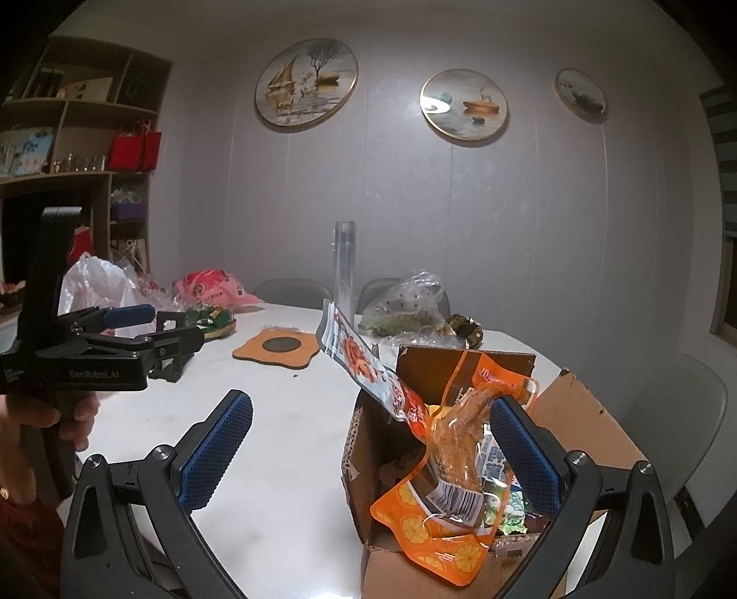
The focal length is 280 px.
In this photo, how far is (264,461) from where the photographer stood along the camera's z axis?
0.313 m

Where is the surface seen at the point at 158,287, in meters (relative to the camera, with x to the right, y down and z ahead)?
(-0.650, -0.080, 0.706)

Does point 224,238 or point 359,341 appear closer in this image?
point 359,341

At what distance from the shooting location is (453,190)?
1105 mm

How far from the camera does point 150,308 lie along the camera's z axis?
22.0cm

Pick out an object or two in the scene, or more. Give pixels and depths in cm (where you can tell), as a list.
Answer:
- cardboard box [398,574]
- red-and-white packet [369,368]: 18.2 cm
- orange packet [442,519]: 13.3 cm

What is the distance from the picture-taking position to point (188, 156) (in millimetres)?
1341

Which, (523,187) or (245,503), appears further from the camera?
(523,187)

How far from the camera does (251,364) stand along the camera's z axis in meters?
0.563

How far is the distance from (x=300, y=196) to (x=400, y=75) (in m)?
0.783

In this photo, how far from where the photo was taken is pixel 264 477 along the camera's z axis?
0.940 ft

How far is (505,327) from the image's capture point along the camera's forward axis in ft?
3.959

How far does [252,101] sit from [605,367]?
7.957ft

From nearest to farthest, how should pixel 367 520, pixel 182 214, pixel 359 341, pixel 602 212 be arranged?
pixel 367 520 < pixel 359 341 < pixel 602 212 < pixel 182 214

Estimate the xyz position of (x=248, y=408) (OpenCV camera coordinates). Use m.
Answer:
(-0.051, 0.040, 0.109)

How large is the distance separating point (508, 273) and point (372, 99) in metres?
1.018

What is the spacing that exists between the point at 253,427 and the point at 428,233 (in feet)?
3.471

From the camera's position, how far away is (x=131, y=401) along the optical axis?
0.365m
